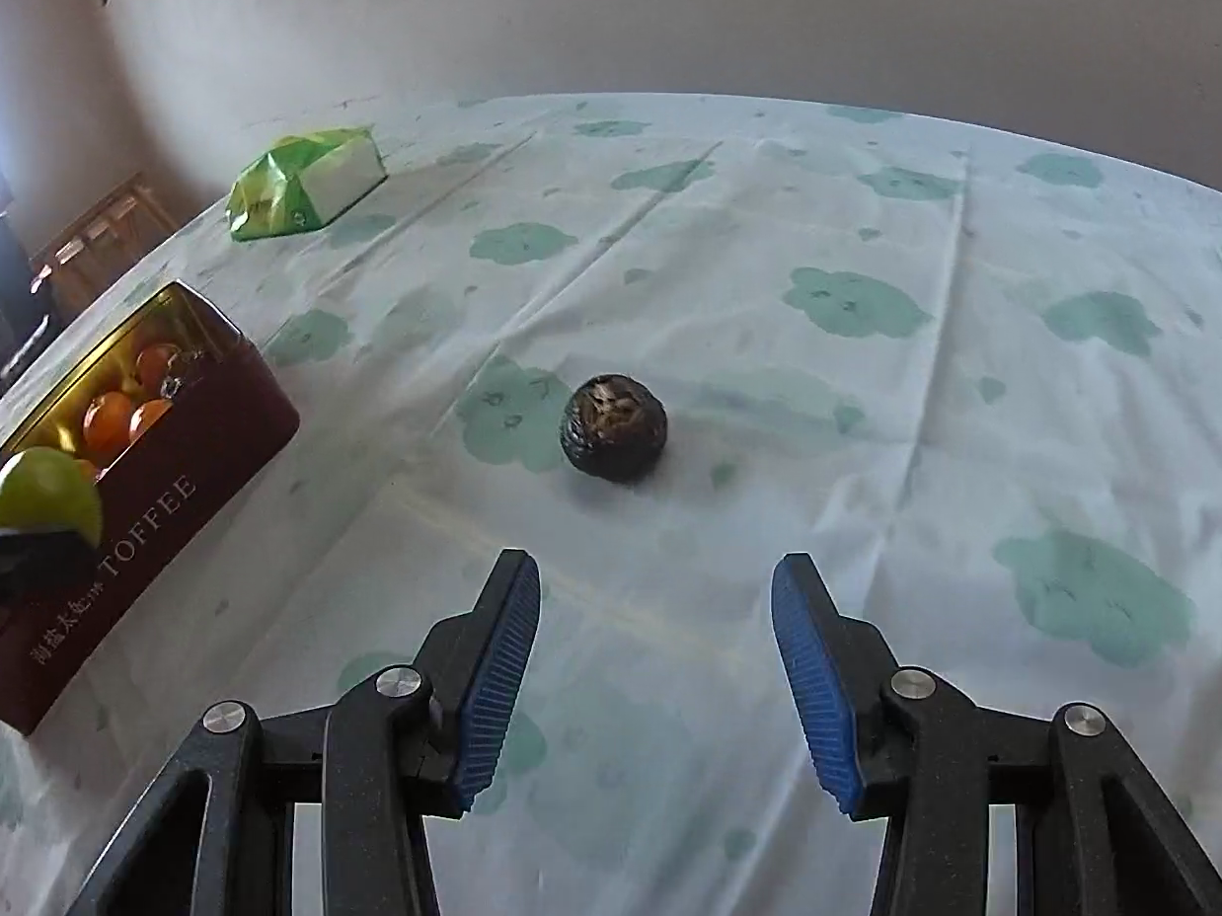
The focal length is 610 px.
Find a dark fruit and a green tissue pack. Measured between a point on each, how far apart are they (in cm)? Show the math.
Dark fruit: pixel (613, 423), depth ≈ 19.2 cm
Green tissue pack: pixel (306, 179), depth ≈ 39.5 cm
Gap in the image plane ≈ 31.6 cm
Depth gap = 39.5 − 19.2 = 20.3 cm
Straight-line distance = √(gap in the image plane² + depth gap²) = √(31.6² + 20.3²) = 37.6 cm
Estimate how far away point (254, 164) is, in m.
0.406
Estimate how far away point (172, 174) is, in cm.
183.4
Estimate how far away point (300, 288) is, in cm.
34.7
